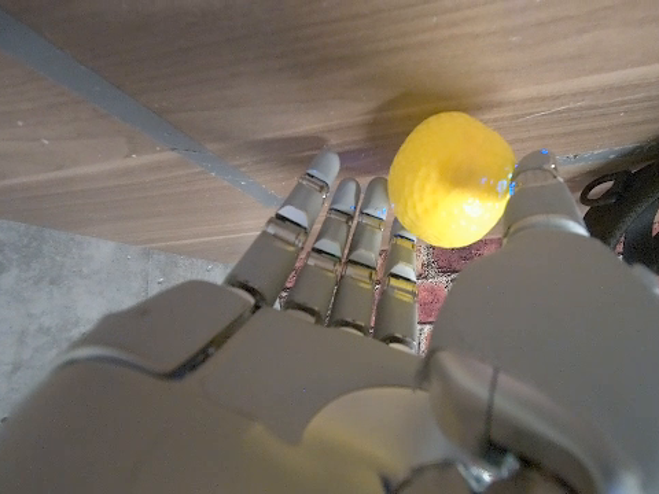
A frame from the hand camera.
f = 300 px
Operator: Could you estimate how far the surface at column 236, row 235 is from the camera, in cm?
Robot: Approximately 36.8 cm
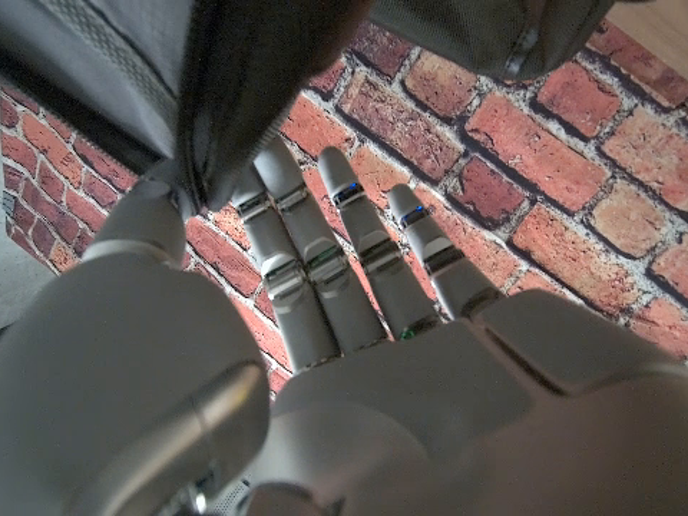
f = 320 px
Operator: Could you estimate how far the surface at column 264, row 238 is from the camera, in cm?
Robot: Approximately 12.2 cm
